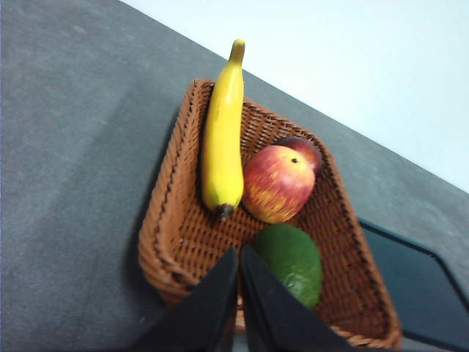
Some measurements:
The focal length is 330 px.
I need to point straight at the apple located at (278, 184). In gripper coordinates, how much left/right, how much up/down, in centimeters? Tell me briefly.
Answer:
Move 3.3 cm to the right and 4.1 cm down.
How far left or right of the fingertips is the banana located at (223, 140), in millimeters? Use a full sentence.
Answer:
The off-center distance of the banana located at (223, 140) from the gripper centerline is 17 mm to the left.
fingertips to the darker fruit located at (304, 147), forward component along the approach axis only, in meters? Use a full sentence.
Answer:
The along-axis distance from the fingertips to the darker fruit located at (304, 147) works out to 0.248 m.
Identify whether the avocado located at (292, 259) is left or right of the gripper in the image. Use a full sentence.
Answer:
To center on the avocado located at (292, 259), the arm must translate right.
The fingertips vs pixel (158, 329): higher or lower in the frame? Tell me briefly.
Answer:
In the frame, the fingertips appear higher than pixel (158, 329).
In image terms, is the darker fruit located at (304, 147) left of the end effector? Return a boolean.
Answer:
False
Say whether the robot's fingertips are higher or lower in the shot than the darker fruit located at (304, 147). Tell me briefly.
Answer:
In the shot, the robot's fingertips appear lower than the darker fruit located at (304, 147).
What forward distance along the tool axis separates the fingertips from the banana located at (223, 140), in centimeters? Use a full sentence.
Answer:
The fingertips would draw level with the banana located at (223, 140) after a forward move of 20.9 cm.
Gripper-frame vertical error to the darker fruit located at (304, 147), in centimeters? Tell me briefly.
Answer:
Move 2.6 cm down.
